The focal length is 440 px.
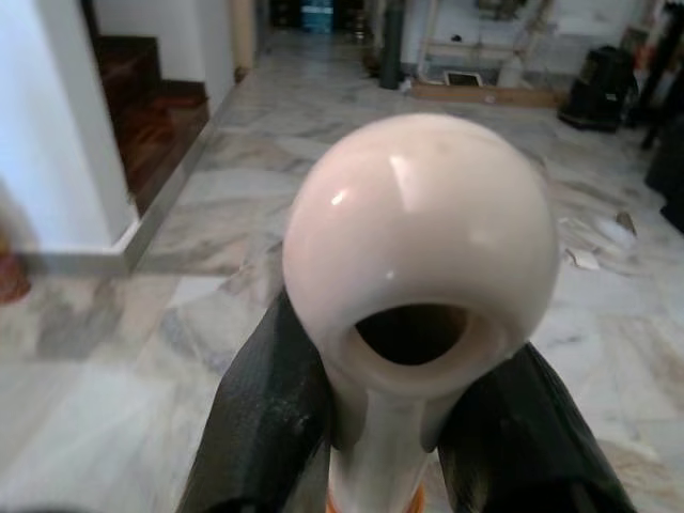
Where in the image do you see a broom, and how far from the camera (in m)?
(417, 246), 0.057 m

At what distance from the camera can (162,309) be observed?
111.9cm

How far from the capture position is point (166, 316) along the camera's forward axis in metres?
1.099

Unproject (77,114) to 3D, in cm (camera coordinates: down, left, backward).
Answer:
(-30.8, 59.3, -94.8)

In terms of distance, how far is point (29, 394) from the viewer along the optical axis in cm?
90.6

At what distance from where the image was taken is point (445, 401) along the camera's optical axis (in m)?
0.065

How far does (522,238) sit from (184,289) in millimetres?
1220

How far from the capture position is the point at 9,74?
34.94 inches

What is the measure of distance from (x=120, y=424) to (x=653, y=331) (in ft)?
4.332

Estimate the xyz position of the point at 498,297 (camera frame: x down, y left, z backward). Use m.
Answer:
(0.006, -0.021, -0.061)

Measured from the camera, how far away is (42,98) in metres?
0.916

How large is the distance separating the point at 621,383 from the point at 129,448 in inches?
42.71

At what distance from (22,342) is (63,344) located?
0.093 m

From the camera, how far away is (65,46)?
89.7 cm

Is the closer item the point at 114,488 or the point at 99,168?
the point at 114,488

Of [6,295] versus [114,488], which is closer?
[114,488]

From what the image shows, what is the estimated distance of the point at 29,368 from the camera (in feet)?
3.124

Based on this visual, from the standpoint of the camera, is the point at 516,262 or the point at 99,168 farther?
the point at 99,168
